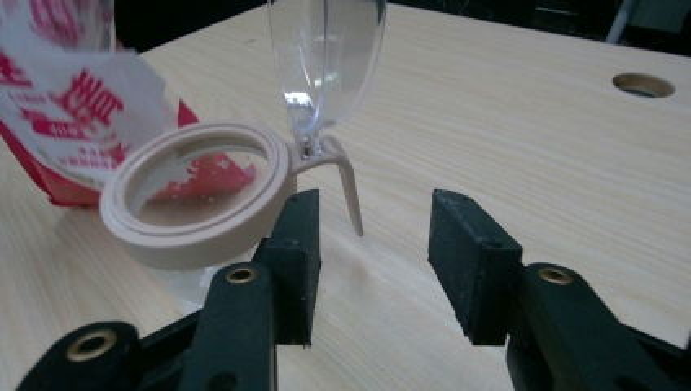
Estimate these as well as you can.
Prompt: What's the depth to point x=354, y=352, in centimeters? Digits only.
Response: 18.2

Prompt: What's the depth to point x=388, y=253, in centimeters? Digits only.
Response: 22.4

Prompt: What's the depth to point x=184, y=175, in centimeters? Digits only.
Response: 18.2

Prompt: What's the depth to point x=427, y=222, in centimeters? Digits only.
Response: 23.9

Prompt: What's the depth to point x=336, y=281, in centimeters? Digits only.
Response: 21.2

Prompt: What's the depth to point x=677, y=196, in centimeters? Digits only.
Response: 23.9

